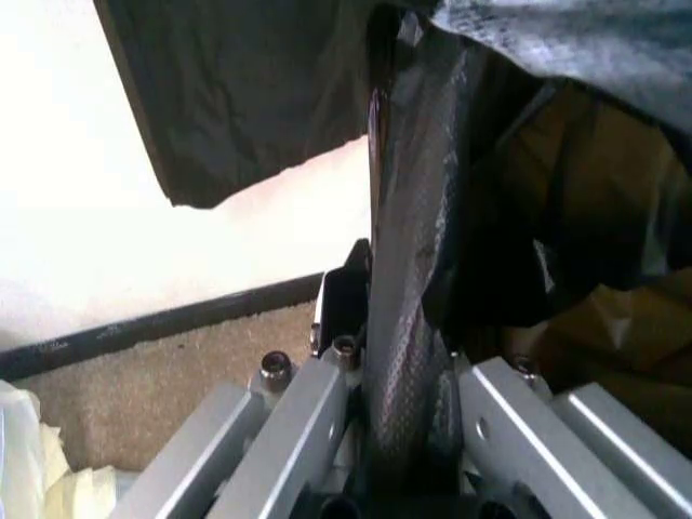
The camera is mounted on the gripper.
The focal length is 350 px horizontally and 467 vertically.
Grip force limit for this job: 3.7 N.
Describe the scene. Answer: A gripper with silver metal fingers is close to some thin, dark plastic that hangs down between them. Behind it are a pale wall with a black baseboard and a brownish carpeted floor. Crumpled brown material is at the right, and some whitish and cream material is at the lower left.
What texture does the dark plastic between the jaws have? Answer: It has a fine, dimpled or mesh-like texture with shiny creases.
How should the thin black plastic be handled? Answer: Pinch it gently and avoid tearing it.
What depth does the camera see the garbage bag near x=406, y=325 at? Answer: Depth: 8cm.
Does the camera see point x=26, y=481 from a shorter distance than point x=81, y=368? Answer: yes
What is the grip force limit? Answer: 3.7 N
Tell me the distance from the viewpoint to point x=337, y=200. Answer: Roughly 44cm.
